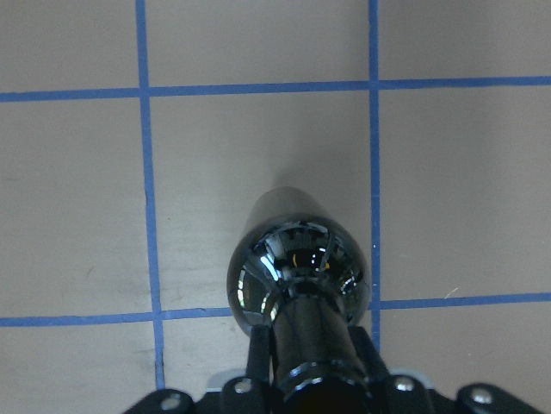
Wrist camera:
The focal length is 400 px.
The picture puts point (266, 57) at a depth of 0.414 m.
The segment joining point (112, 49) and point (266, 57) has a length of 0.159 m.
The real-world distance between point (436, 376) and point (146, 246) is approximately 0.354 m.
